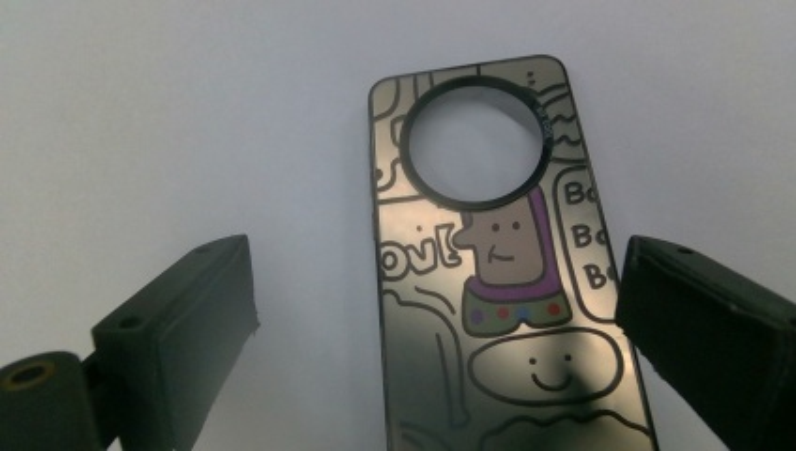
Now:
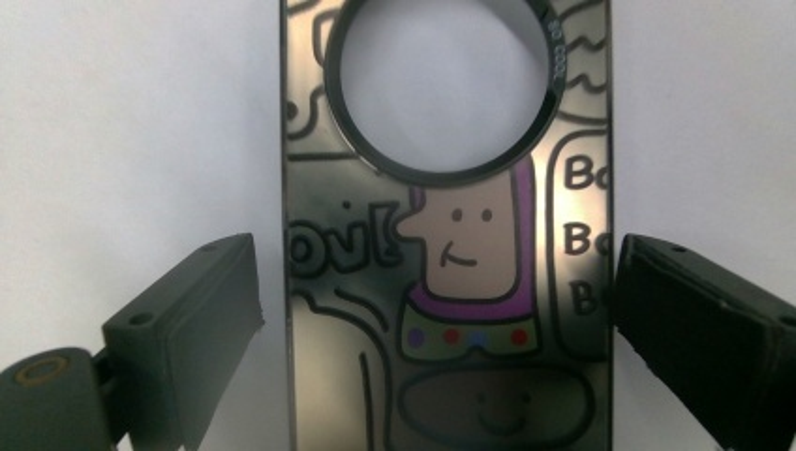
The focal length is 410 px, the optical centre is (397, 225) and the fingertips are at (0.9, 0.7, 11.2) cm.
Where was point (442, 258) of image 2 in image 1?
[489, 257]
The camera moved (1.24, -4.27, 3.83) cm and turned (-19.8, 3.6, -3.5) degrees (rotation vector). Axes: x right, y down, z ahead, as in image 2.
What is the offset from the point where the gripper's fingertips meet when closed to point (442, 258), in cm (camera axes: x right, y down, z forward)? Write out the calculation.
Match in image 1: (489, 257)
Lens distortion: small
Corrected for the turn = (489, 257) rotated by (19.8, -3.6, 3.5) degrees = (467, 118)
Shift in y = 118 - 258 = -140 px
Pixels from centre = 118 - 225 = -107 px
Depth = (focal length · move down - pixels from centre · move ahead) / shift = (410 · (-4.27) - (-107) · 3.83) / (-140) = (-1750.7 - (-409.81)) / (-140) = -1340.89 / (-140) = 9.6 cm
Right of the camera = (x - centre x) · depth / focal length = (442 - 397) · 9.6 / 410 = 1.1 cm
Down from the camera = (y - centre y) · depth / focal length = (258 - 225) · 9.6 / 410 = 0.8 cm
From the fingertips = (right, down, depth) - fingertips = (1.1, 0.8, 9.6) - (0.9, 0.7, 11.2) = (0.2, 0.1, -1.6) cm
Would the fingertips close on that exact spot? yes
